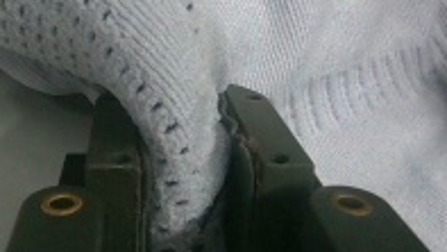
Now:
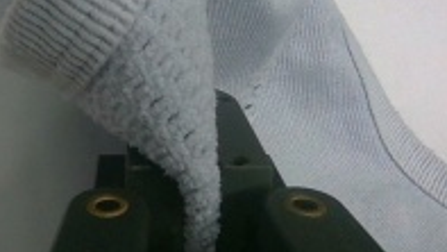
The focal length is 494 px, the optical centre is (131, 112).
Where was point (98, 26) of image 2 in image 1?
moved
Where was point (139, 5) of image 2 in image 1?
moved
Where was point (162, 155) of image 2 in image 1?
moved
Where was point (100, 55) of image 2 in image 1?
moved
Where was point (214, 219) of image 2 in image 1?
moved
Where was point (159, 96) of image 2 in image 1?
moved
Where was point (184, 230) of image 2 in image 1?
moved
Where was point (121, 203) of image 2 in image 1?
on the gripper
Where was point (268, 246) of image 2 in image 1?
on the gripper
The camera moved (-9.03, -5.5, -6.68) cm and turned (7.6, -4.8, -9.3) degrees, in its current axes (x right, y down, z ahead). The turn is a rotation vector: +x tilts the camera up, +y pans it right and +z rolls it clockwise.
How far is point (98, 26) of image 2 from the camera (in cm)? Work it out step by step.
Match in image 1: it moved, so can't triangulate
Depth: about 7.2 cm
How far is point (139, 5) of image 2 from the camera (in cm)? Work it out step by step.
Match in image 1: it moved, so can't triangulate
Depth: about 7.3 cm
